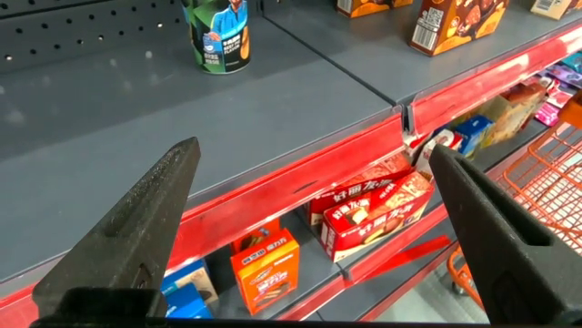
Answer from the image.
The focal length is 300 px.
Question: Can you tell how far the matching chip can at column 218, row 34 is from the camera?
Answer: 12.4 inches

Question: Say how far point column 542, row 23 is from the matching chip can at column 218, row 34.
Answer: 19.0 inches

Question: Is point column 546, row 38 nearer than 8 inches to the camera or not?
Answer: no

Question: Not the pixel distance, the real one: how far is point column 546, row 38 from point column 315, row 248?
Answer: 20.4 inches

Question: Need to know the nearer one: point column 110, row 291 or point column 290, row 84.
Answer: point column 110, row 291

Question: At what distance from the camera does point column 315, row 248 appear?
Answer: 25.7 inches

